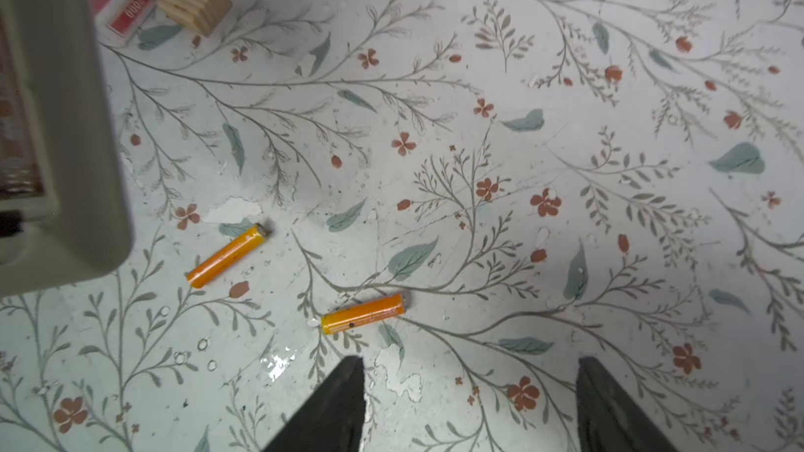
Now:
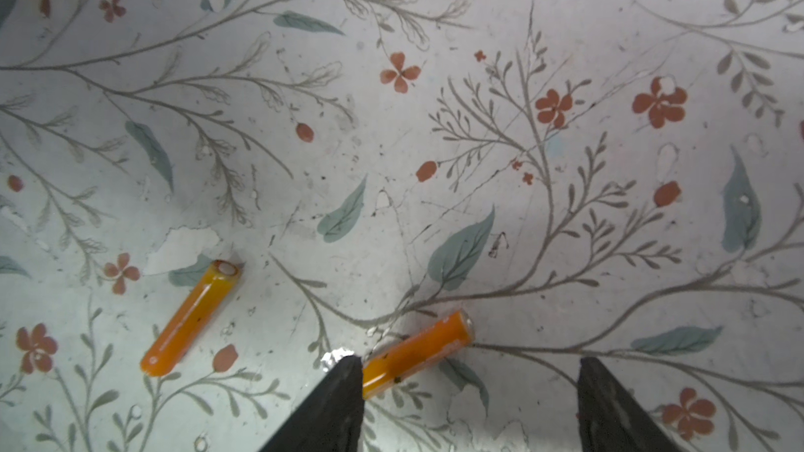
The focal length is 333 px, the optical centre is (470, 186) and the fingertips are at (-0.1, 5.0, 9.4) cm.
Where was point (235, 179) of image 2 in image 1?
[283, 178]
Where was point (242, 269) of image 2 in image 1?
[270, 234]
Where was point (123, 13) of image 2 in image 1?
[245, 59]
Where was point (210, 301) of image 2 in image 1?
[244, 249]
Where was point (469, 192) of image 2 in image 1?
[425, 224]
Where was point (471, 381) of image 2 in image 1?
[396, 342]
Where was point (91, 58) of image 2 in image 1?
[215, 79]
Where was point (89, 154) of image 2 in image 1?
[192, 136]
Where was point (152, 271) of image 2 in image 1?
[208, 220]
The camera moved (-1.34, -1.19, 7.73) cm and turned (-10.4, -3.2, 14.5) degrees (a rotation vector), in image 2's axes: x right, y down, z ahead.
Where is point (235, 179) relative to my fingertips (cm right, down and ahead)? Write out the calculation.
Match in image 1: (283, 178)
Lens distortion: small
Corrected for the turn = (283, 178) rotated by (10.4, 3.2, -14.5) degrees = (302, 163)
Shift in x = 302 − 235 = 67 px
Pixels from centre = 302 − 470 = -168 px
Depth = (focal length × move right − pixels from centre × move ahead) / shift = (333 × (-1.34) − (-168) × 7.73) / 67 = (-446.22 − (-1298.64)) / 67 = 852.42 / 67 = 12.7 cm
Right of the camera = (x − centre x) × depth / focal length = (235 − 470) × 12.7 / 333 = -9.0 cm
Down from the camera = (y − centre y) × depth / focal length = (179 − 186) × 12.7 / 333 = -0.3 cm
Offset = (right, down, depth) − fingertips = (-9.0, -0.3, 12.7) − (-0.1, 5.0, 9.4) = (-8.9, -5.3, 3.3) cm
Between the fingers? no
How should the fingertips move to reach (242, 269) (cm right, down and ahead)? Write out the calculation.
Match in image 1: (270, 234)
Lens distortion: small
Corrected for the turn = (270, 234) rotated by (10.4, 3.2, -14.5) degrees = (308, 217)
Shift in x = 308 − 242 = 66 px
Pixels from centre = 308 − 470 = -162 px
Depth = (focal length × move right − pixels from centre × move ahead) / shift = (333 × (-1.34) − (-162) × 7.73) / 66 = (-446.22 − (-1252.26)) / 66 = 806.04 / 66 = 12.2 cm
Right of the camera = (x − centre x) × depth / focal length = (242 − 470) × 12.2 / 333 = -8.4 cm
Down from the camera = (y − centre y) × depth / focal length = (269 − 186) × 12.2 / 333 = 3.0 cm
Offset = (right, down, depth) − fingertips = (-8.4, 3.0, 12.2) − (-0.1, 5.0, 9.4) = (-8.3, -2.0, 2.8) cm
Between the fingers? no
